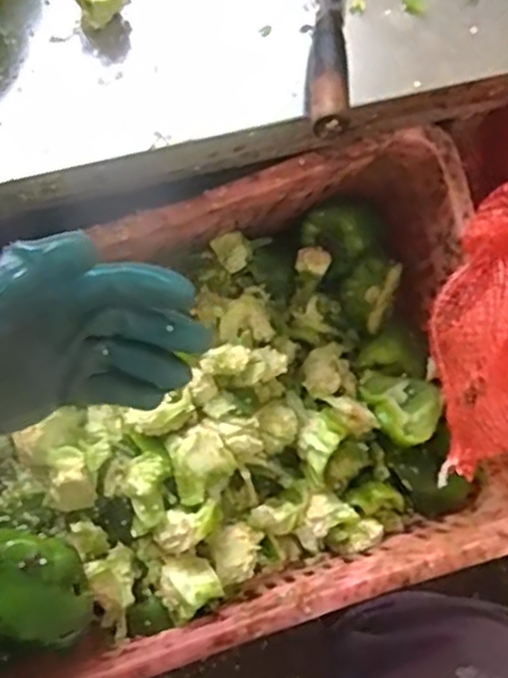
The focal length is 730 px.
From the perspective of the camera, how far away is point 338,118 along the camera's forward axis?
512 mm

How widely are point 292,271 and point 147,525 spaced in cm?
27.8

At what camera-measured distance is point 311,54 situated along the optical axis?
1.791 ft

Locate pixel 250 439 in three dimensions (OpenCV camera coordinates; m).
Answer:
(-0.006, 0.085, 0.593)

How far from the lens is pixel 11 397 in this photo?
40.6 centimetres

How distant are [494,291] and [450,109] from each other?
0.143m

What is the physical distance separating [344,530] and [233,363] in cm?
18.2

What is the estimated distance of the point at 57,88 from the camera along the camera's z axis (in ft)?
1.737

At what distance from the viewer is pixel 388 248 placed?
70.1 cm

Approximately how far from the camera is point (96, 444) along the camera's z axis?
1.808ft

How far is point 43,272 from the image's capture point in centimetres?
36.5

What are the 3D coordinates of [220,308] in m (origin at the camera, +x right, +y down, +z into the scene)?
(-0.031, -0.022, 0.605)

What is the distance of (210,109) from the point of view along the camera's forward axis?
1.750 ft

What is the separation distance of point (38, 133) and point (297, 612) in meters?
0.401

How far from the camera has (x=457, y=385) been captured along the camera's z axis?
0.590 meters

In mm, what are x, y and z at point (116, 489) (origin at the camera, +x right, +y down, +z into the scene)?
(-110, 120, 552)
